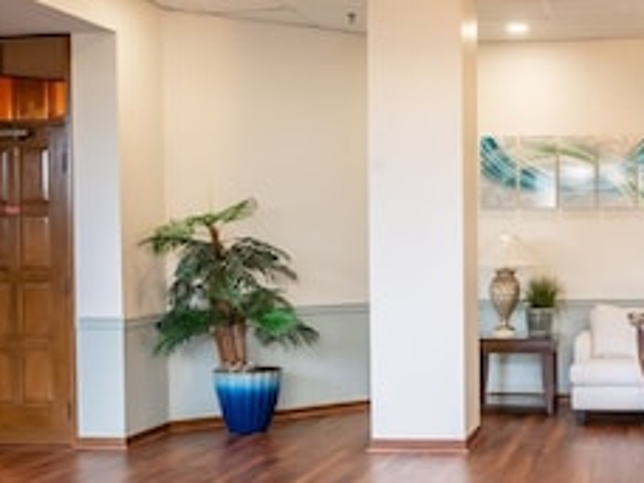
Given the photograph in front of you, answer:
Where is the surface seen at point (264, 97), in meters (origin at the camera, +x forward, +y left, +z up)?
(7.91, 0.41, 1.09)

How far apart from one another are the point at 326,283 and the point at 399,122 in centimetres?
196

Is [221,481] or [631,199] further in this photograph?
[631,199]

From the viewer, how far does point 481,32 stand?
8.18m

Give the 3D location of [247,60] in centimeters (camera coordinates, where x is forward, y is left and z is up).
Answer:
(787, 53, 136)

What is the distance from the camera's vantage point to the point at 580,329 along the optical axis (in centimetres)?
828

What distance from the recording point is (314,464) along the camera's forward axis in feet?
20.5

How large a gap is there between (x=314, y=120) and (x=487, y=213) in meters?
1.68

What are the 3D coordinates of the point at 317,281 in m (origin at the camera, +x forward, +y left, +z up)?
(8.00, 0.01, -0.31)

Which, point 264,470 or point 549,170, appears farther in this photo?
point 549,170

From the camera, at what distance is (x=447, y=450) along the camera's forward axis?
6.35 m

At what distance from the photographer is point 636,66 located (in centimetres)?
813

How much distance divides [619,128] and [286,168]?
277 centimetres

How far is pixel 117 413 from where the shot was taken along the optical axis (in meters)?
7.15

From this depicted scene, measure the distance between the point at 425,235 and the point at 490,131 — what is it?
2423 mm

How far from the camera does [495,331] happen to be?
803 centimetres

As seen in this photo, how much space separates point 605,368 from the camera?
285 inches

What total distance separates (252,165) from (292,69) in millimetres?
812

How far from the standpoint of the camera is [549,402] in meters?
7.75

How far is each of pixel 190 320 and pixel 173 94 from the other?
1.68m

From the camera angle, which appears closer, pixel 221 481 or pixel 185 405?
pixel 221 481
